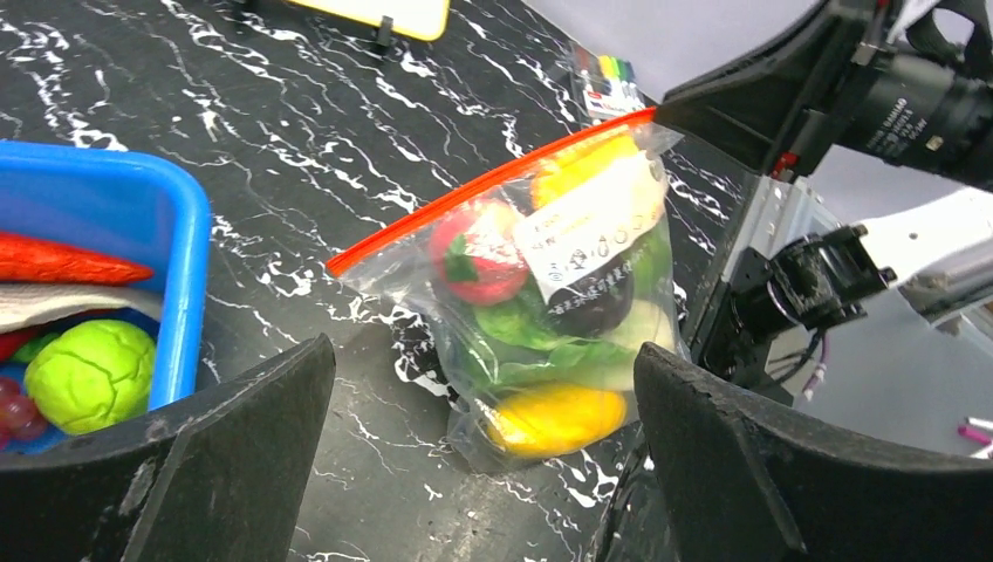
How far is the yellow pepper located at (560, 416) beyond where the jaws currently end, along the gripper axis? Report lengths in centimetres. That'd be 6.8 cm.
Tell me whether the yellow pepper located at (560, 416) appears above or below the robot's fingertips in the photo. In the photo, the yellow pepper located at (560, 416) is below the robot's fingertips.
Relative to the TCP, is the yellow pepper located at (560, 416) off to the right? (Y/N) Y
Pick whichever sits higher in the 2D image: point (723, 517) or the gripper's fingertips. In the 2D image, the gripper's fingertips appear higher than point (723, 517).
